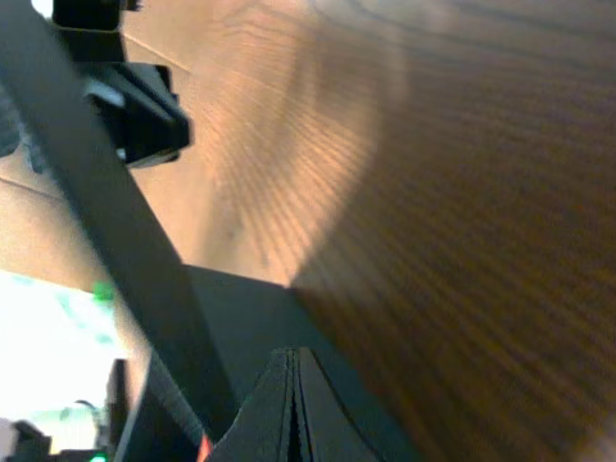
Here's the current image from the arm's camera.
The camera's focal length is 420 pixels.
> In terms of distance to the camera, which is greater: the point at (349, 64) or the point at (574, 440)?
the point at (349, 64)
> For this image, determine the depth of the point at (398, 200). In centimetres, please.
24.0 centimetres
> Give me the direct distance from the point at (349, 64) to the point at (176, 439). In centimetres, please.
31.5 centimetres
